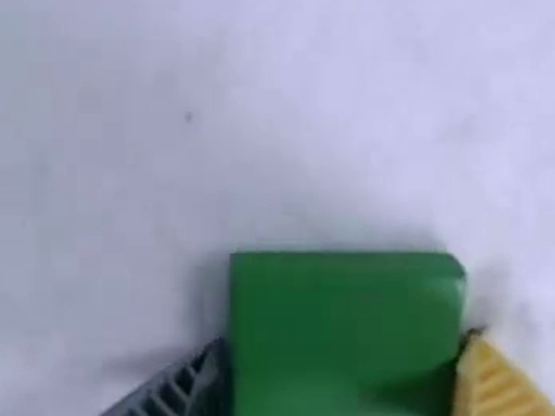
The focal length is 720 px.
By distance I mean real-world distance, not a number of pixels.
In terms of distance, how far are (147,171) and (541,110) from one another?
0.195 feet

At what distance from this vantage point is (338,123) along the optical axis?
107 millimetres

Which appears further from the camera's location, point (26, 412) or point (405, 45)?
point (26, 412)

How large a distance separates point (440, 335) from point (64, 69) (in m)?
0.069

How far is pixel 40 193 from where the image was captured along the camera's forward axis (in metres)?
0.112

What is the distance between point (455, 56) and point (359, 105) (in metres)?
0.015

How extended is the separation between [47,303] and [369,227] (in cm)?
5.4

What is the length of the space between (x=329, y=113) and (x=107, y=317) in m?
0.050

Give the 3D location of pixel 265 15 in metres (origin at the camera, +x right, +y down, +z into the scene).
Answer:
(-0.002, -0.027, 0.102)

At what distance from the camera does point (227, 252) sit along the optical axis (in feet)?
0.380

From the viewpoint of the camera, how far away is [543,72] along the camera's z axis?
0.105m

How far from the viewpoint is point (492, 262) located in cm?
11.5

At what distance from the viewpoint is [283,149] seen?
0.356 ft

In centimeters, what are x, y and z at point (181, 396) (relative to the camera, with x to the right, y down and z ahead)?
(-1.4, 2.8, 10.7)

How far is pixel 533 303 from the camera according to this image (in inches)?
4.59

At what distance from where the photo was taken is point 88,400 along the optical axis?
12.3 centimetres

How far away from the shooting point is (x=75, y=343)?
121mm

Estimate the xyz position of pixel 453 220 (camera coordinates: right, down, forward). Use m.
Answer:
(0.028, 0.002, 0.113)

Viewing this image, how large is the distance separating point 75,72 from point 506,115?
0.206 feet
